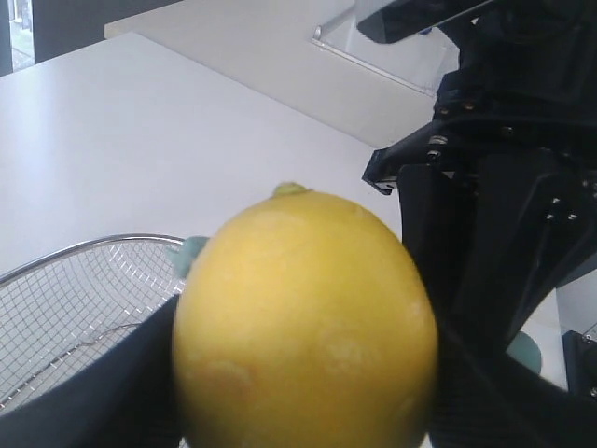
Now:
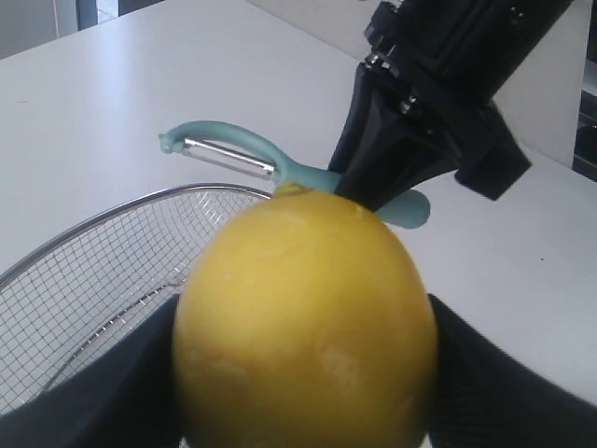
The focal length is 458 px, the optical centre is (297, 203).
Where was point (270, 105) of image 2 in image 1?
[194, 149]
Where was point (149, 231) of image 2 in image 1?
[60, 288]
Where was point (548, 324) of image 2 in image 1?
hidden
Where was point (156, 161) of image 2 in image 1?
[71, 213]
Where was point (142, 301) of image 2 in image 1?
[53, 364]
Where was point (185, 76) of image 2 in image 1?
[103, 123]
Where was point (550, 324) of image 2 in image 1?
hidden
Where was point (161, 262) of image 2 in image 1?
[74, 321]
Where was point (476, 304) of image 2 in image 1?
hidden
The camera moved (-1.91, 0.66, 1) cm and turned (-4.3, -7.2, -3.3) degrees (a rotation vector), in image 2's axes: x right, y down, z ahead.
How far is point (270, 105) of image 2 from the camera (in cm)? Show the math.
Same point in image 1: (194, 149)
Lens distortion: small
Without the rotation = (194, 149) rotated by (4.3, 7.2, 3.3) degrees = (256, 111)
Parallax in x = 256 - 270 = -14 px
Pixels from centre = 256 - 297 = -41 px
Depth = (focal length × move right - pixels from centre × move ahead) / parallax = (458 × (-1.91) - (-41) × 1) / (-14) = (-874.78 - (-41)) / (-14) = -833.78 / (-14) = 59.6 cm
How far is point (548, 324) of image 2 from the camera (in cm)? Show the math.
Same point in image 1: hidden, so can't triangulate
Depth ≈ 43.9 cm
